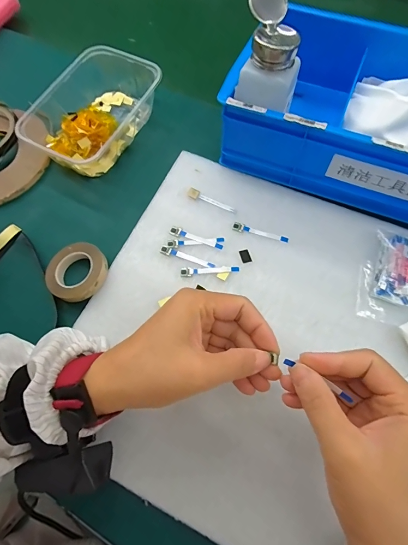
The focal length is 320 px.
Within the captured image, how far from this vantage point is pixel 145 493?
263 mm

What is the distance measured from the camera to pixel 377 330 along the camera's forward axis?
0.304 metres

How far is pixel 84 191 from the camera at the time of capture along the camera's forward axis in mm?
394

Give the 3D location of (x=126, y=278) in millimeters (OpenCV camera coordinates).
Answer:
(-80, 6, 337)

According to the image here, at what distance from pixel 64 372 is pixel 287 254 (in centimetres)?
23.2

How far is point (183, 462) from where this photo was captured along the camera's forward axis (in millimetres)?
275

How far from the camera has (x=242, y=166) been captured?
38.0cm

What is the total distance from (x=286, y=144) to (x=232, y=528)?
0.344 metres

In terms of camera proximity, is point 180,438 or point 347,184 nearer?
point 180,438

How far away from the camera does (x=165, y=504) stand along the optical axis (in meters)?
0.261

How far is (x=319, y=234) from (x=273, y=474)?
230mm

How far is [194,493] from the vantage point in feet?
0.869

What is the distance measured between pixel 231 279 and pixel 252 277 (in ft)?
0.071

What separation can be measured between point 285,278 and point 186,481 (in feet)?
0.659

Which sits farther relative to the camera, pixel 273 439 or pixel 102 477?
pixel 273 439

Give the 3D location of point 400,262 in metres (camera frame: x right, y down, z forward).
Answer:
(0.191, -0.010, 0.317)

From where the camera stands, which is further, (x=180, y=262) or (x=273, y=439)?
(x=180, y=262)

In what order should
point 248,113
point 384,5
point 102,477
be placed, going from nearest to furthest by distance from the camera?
point 102,477 → point 248,113 → point 384,5

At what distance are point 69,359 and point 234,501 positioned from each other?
0.572ft

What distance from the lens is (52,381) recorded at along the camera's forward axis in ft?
0.719

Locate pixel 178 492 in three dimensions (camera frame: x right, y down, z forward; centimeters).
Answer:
(-2.1, 18.0, 26.5)

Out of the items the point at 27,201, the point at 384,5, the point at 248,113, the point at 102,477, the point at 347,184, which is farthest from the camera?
the point at 384,5

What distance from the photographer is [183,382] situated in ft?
0.681
